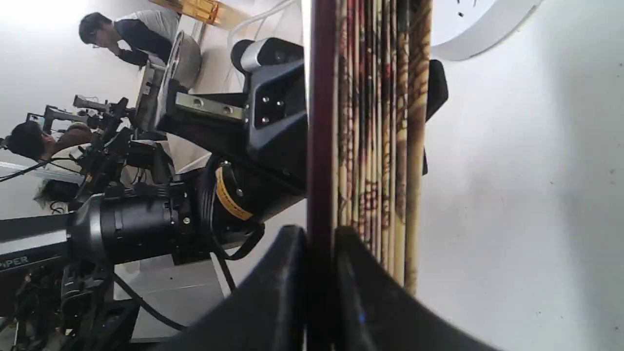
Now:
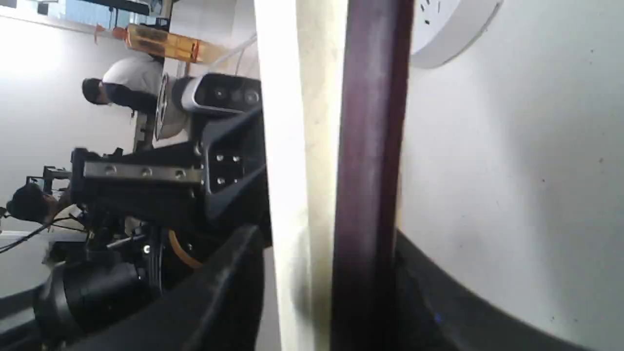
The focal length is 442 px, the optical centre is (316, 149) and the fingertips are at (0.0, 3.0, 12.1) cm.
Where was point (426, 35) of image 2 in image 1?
[460, 28]
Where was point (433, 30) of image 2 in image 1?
[467, 23]
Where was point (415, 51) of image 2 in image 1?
[445, 39]
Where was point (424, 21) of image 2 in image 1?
[457, 13]
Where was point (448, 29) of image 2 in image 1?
[482, 24]
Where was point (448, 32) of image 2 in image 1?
[482, 27]
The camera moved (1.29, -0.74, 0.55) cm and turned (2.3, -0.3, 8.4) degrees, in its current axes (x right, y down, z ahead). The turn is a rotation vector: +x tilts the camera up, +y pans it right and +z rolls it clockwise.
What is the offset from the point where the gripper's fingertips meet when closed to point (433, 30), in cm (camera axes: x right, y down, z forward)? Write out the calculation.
In image 1: (467, 23)
Lens distortion: small
Without the rotation = (467, 23) rotated by (-2.3, 0.3, -8.4) degrees = (449, 21)
Shift in x = 449 − 433 = 16 px
Pixels from centre = 449 − 316 = 133 px
Depth = (focal length × move right − pixels from centre × move ahead) / shift = (442 × 1.29 − 133 × 0.55) / 16 = (570.18 − 73.15) / 16 = 497.03 / 16 = 31.1 cm
Right of the camera = (x − centre x) × depth / focal length = (433 − 316) × 31.1 / 442 = 8.2 cm
Down from the camera = (y − centre y) × depth / focal length = (30 − 149) × 31.1 / 442 = -8.4 cm
Offset = (right, down, depth) − fingertips = (8.2, -8.4, 31.1) − (0.0, 3.0, 12.1) = (8.2, -11.4, 19.0) cm
Would the fingertips close on that exact spot? no
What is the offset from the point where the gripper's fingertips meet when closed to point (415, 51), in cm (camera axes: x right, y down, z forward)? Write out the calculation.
In image 1: (445, 39)
Lens distortion: small
Without the rotation = (445, 39) rotated by (-2.3, 0.3, -8.4) degrees = (430, 40)
Shift in x = 430 − 415 = 15 px
Pixels from centre = 430 − 316 = 114 px
Depth = (focal length × move right − pixels from centre × move ahead) / shift = (442 × 1.29 − 114 × 0.55) / 15 = (570.18 − 62.7) / 15 = 507.48 / 15 = 33.8 cm
Right of the camera = (x − centre x) × depth / focal length = (415 − 316) × 33.8 / 442 = 7.6 cm
Down from the camera = (y − centre y) × depth / focal length = (51 − 149) × 33.8 / 442 = -7.5 cm
Offset = (right, down, depth) − fingertips = (7.6, -7.5, 33.8) − (0.0, 3.0, 12.1) = (7.6, -10.5, 21.7) cm
Would the fingertips close on that exact spot? no
